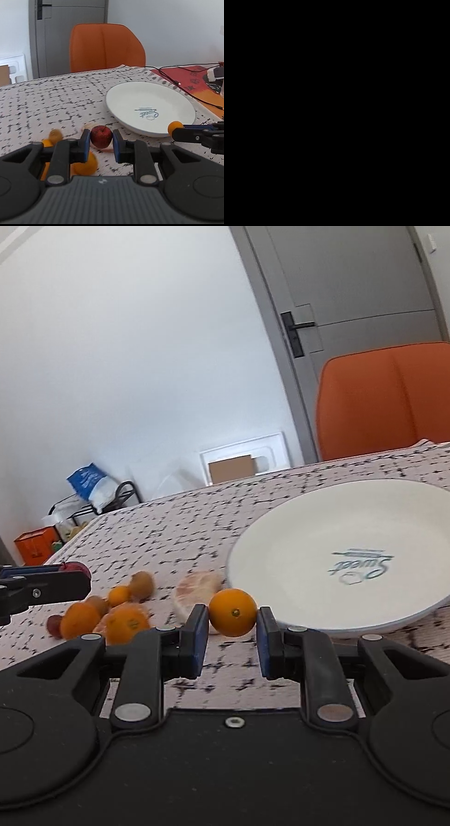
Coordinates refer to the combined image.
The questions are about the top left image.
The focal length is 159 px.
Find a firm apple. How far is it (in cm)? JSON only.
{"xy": [101, 136], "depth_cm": 13.5}
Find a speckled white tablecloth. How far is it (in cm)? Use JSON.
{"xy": [19, 106], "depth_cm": 34.7}
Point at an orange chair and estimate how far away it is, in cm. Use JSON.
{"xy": [106, 47], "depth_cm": 87.0}
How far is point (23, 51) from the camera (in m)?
1.466
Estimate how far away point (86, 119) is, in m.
0.327
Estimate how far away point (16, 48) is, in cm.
141.6
